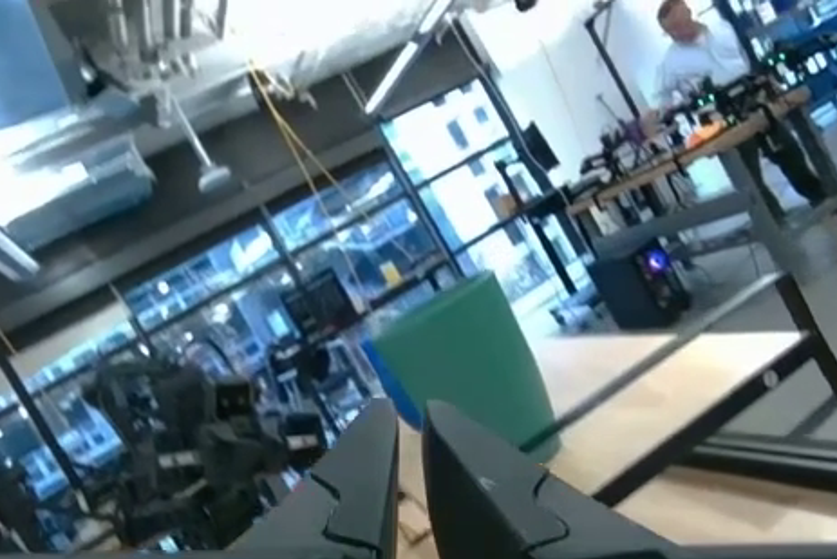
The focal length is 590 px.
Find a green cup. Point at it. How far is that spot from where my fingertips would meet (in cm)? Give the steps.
Where the fingertips would meet: at (423, 423), depth ≈ 10.9 cm
Green cup: at (454, 355), depth ≈ 29.3 cm
Forward = object depth - fingertip depth = 29.3 - 10.9 = 18.4 cm
Right of the fingertips ≈ 3.3 cm
Down from the fingertips ≈ -0.3 cm
Distance = √(forward² + right² + down²) = √(18.4² + 3.3² + (-0.3)²) = 18.7 cm
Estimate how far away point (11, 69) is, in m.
2.533
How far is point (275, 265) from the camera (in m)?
4.291
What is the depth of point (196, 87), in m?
3.765
